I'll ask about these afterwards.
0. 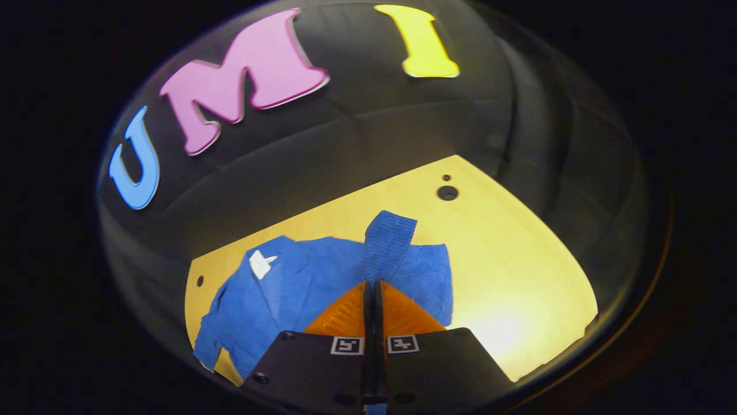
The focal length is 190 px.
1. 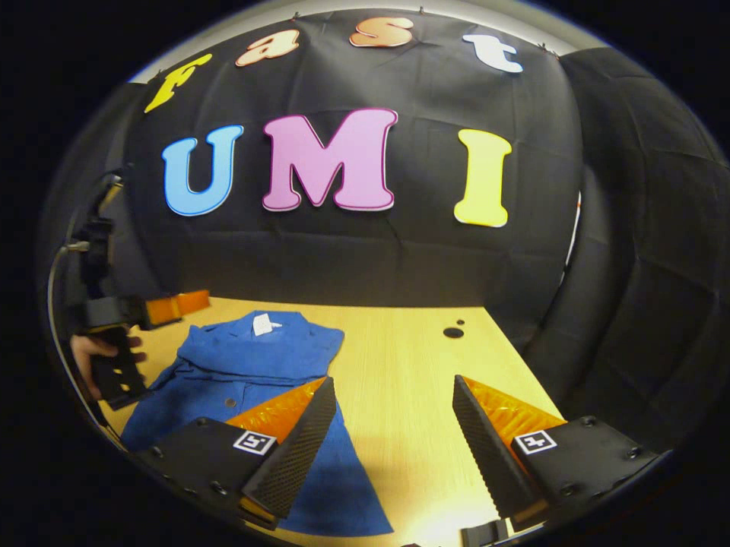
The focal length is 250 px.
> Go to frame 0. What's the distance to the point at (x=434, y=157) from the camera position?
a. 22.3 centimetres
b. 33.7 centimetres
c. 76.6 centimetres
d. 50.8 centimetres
d
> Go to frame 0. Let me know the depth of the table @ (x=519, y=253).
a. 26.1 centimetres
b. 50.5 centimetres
a
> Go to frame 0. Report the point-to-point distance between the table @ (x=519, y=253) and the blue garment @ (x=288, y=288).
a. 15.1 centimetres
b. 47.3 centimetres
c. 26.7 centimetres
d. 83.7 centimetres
b
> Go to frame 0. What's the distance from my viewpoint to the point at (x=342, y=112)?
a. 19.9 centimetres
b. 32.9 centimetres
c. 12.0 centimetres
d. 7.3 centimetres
b
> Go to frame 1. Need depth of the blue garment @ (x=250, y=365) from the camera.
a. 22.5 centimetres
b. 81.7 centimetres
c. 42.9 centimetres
c
